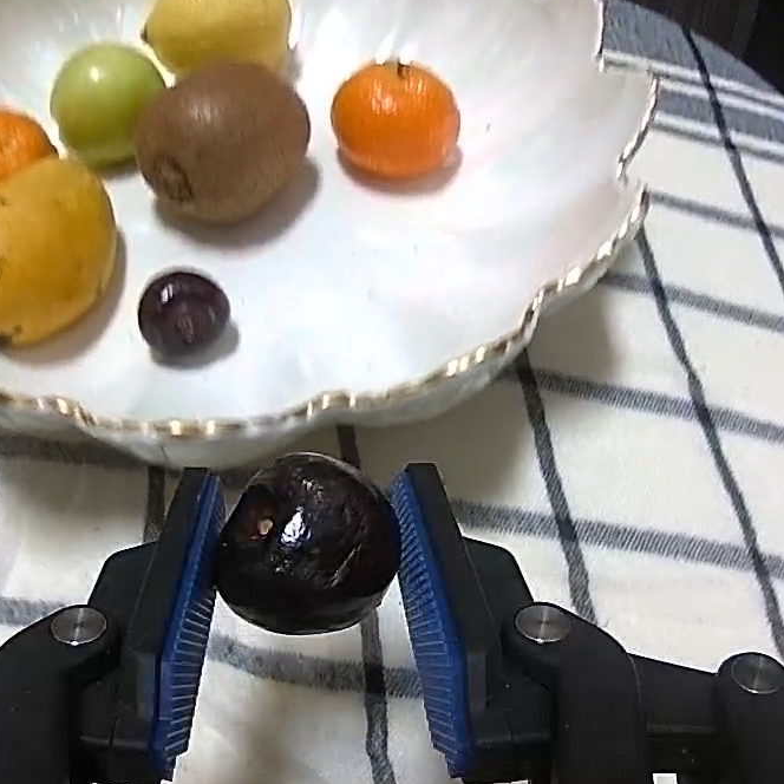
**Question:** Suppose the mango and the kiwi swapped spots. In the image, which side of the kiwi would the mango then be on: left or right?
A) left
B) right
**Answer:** B

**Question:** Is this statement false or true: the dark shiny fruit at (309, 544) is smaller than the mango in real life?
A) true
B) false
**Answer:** A

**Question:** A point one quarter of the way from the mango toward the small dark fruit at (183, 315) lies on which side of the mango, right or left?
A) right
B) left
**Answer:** A

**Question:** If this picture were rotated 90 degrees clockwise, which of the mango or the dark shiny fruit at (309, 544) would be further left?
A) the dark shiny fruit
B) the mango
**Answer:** A

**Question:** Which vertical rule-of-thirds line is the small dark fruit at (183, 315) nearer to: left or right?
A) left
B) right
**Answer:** A

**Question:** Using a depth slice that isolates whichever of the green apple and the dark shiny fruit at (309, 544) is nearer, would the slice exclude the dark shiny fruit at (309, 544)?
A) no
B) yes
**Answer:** A

